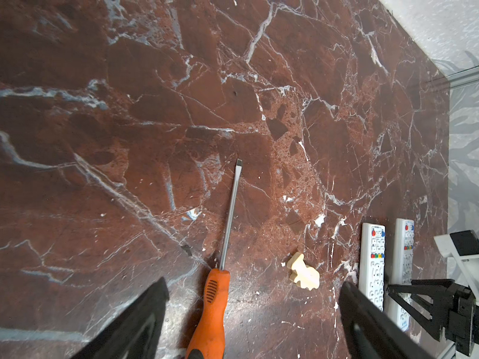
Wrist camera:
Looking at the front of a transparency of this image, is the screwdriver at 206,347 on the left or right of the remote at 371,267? left
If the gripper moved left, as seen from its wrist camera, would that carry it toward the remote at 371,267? no
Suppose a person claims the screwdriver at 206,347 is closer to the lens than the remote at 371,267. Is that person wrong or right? right
